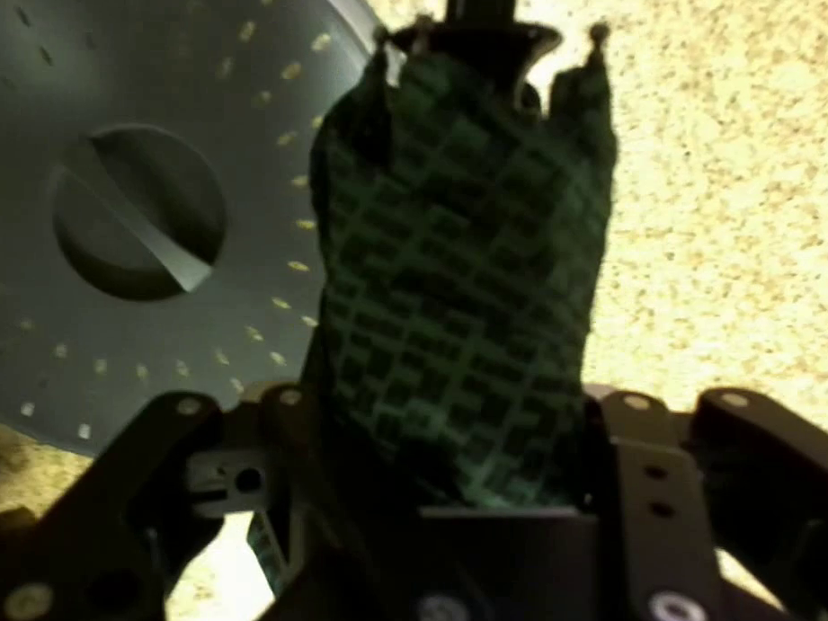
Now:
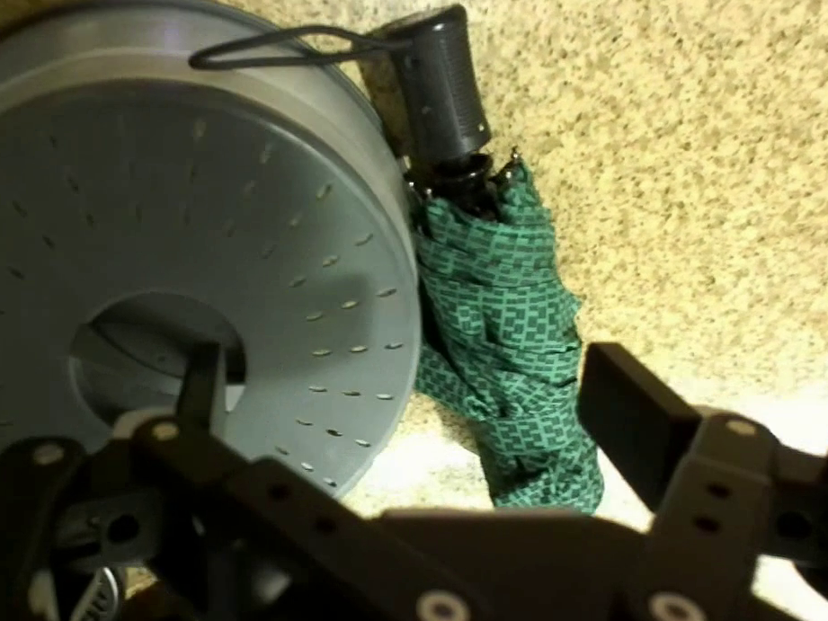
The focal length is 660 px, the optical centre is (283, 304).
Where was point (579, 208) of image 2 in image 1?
hidden
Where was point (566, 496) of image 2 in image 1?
hidden
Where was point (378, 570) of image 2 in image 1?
on the gripper
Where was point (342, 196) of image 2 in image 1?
hidden
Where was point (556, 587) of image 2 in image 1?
on the gripper
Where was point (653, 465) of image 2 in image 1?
on the gripper
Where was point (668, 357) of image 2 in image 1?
hidden
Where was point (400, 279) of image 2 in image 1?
hidden
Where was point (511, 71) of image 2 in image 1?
hidden
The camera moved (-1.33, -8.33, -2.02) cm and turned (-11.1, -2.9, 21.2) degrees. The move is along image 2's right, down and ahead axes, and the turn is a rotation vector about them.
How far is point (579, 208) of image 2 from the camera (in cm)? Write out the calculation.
Same point in image 1: hidden, so can't triangulate
Depth ≈ 34.4 cm
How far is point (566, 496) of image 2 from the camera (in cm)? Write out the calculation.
Same point in image 1: hidden, so can't triangulate
Depth ≈ 33.5 cm
